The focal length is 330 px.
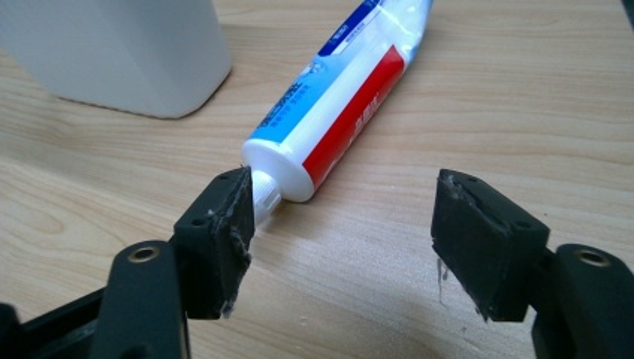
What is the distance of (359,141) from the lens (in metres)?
0.177

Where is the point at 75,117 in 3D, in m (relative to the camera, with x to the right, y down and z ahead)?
(-0.168, -0.043, 0.225)

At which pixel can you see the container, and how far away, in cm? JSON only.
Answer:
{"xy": [120, 51], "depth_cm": 17.2}

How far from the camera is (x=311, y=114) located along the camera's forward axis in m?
0.143

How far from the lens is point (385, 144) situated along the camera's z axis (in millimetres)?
173

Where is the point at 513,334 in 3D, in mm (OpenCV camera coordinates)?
(69, 55, 114)

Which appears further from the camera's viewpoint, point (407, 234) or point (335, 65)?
point (335, 65)

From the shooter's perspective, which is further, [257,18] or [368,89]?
[257,18]

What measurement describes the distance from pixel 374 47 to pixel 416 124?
0.048 metres

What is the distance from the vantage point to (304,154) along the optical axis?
0.133m

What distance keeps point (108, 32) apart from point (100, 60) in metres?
0.028

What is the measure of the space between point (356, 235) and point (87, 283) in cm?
12.4

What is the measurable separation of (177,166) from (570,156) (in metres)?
0.202

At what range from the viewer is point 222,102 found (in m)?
0.213

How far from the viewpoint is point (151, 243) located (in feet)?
0.223

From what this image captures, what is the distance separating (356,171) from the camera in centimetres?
16.5

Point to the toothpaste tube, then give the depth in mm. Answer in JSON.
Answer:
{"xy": [337, 105], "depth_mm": 150}

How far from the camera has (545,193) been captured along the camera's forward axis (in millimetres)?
145

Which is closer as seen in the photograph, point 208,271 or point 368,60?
point 208,271
